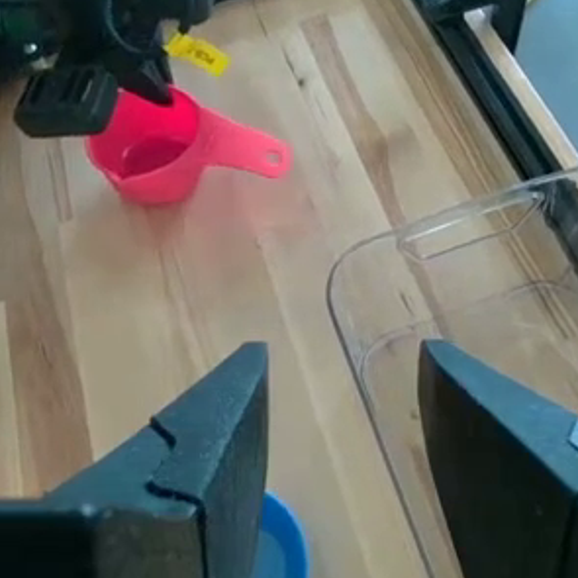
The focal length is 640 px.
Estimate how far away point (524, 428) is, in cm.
7.2
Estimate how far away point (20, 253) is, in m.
0.455
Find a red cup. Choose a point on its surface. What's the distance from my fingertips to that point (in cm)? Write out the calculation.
Where the fingertips would meet: pixel (350, 366), depth ≈ 10.9 cm
Red cup: pixel (157, 145), depth ≈ 46.4 cm
Ahead = object depth - fingertip depth = 46.4 - 10.9 = 35.5 cm
Right of the fingertips ≈ -10.7 cm
Down from the fingertips ≈ -10.1 cm
Distance = √(ahead² + right² + down²) = √(35.5² + (-10.7)² + (-10.1)²) = 38.4 cm
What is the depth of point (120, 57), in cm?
37.4
